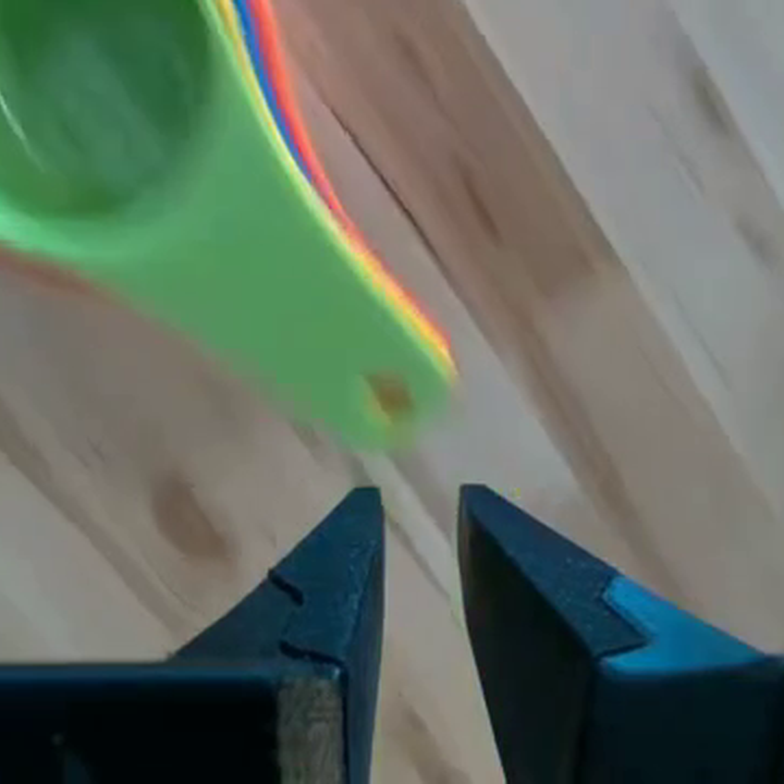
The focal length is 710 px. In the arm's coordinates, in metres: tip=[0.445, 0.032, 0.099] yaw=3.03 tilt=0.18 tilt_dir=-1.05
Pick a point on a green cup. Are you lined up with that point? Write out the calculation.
Green cup: pixel (118, 164)
Spot straight below the gripper: (433, 427)
Offset right in the image ≈ -0.069 m
Offset up in the image ≈ 0.058 m
Image right, in the arm's axes = (cos(yaw), sin(yaw)) = (cos(3.03), sin(3.03)) = (-0.994, 0.111)
Image up, in the arm's axes = (-sin(yaw), cos(yaw)) = (-0.111, -0.994)
Move = offset right · image right + offset up · image up = -0.069 · (-0.994, 0.111) + 0.058 · (-0.111, -0.994) = (0.062, -0.065) m
Goal = tip + move = (0.445, 0.032) + (0.062, -0.065) = (0.507, -0.033) m
Length of the move = √(0.062² + (-0.065)²) = 0.090 m
Lined up (within 0.02 m)? 0.090 ≥ 0.02, so no
